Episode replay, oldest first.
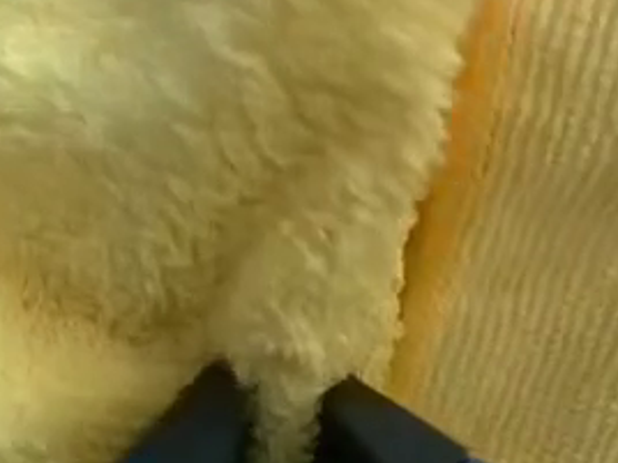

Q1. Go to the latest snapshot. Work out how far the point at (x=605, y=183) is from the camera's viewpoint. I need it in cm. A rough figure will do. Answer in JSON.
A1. {"result_cm": 10}

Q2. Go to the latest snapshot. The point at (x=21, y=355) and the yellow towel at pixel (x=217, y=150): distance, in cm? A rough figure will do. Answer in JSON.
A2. {"result_cm": 4}

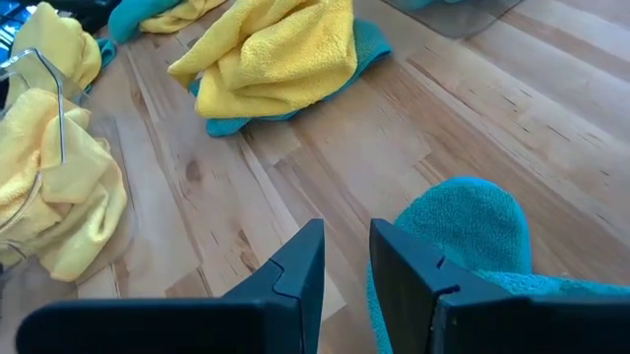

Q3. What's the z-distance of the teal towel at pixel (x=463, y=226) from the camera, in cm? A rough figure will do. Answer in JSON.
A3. {"result_cm": 22}

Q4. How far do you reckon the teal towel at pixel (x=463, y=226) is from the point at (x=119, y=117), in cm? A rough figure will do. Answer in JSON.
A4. {"result_cm": 44}

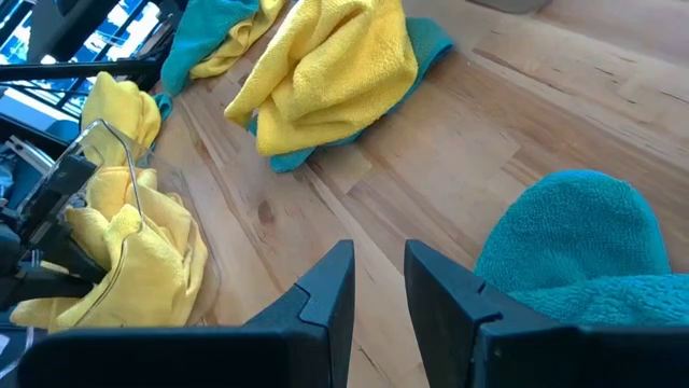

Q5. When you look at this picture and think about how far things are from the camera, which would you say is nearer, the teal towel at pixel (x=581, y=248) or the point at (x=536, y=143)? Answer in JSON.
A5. {"result": "teal towel at pixel (x=581, y=248)"}

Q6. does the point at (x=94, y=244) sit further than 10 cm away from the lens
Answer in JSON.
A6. {"result": true}

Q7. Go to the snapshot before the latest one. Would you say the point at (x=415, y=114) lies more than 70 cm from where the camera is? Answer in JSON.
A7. {"result": false}

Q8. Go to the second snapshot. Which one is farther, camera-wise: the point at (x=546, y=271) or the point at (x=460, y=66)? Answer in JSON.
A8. {"result": "point at (x=460, y=66)"}

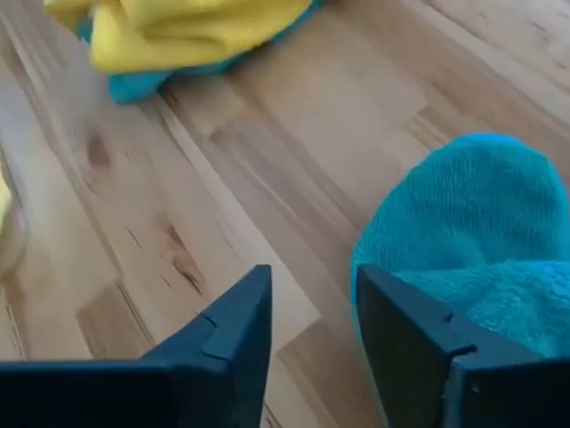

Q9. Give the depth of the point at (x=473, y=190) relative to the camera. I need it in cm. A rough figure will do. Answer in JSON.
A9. {"result_cm": 19}

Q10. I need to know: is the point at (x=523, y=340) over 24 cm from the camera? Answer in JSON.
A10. {"result": false}

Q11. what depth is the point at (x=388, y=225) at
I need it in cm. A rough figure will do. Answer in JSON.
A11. {"result_cm": 20}

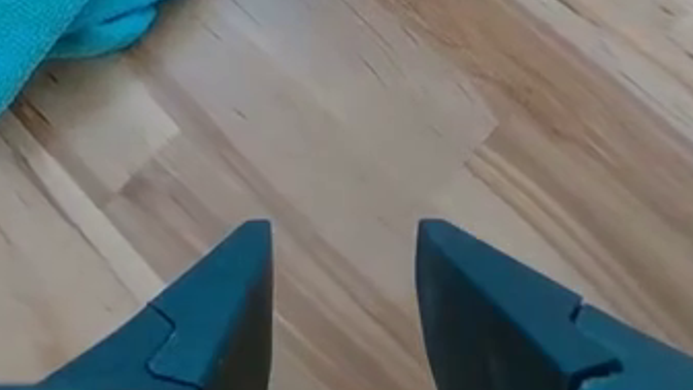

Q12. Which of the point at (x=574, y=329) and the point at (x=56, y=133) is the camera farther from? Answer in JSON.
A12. {"result": "point at (x=56, y=133)"}

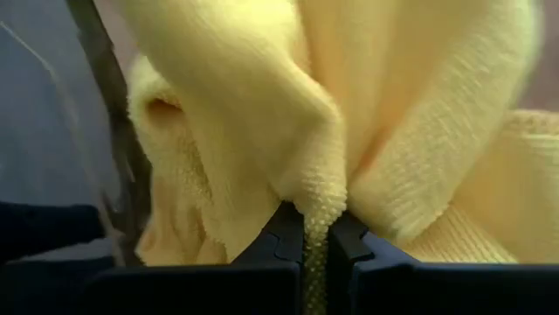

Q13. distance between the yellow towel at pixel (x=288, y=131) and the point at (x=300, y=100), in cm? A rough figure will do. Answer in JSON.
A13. {"result_cm": 1}

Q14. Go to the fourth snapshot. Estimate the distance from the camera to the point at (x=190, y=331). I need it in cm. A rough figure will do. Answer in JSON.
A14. {"result_cm": 7}

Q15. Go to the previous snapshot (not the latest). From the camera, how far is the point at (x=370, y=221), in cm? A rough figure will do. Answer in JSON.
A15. {"result_cm": 24}

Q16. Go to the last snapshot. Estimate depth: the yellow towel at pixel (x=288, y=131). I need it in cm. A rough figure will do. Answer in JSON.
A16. {"result_cm": 9}

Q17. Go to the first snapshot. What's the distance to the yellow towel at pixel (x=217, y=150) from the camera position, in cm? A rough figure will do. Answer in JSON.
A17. {"result_cm": 9}

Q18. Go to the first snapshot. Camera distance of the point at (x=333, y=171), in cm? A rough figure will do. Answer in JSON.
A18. {"result_cm": 10}

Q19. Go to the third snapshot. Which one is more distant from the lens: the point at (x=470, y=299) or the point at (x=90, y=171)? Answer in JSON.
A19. {"result": "point at (x=90, y=171)"}

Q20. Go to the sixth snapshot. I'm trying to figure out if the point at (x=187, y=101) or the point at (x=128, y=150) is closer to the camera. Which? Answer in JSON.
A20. {"result": "point at (x=187, y=101)"}

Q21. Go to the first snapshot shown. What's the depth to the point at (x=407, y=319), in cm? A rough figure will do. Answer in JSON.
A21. {"result_cm": 10}

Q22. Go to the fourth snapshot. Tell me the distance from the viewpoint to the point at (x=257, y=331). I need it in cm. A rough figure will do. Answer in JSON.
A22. {"result_cm": 8}

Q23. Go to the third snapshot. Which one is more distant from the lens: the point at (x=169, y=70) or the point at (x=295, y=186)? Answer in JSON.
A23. {"result": "point at (x=169, y=70)"}

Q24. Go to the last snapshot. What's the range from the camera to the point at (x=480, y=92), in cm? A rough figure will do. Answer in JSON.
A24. {"result_cm": 9}

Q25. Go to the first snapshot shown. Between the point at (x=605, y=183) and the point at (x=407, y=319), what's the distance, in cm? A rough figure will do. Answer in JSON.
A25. {"result_cm": 3}

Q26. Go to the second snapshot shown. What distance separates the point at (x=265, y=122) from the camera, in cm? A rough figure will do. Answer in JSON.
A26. {"result_cm": 34}

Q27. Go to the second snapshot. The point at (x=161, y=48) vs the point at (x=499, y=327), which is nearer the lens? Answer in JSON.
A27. {"result": "point at (x=499, y=327)"}

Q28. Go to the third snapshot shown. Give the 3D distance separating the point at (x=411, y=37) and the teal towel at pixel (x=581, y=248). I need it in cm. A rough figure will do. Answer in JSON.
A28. {"result_cm": 23}

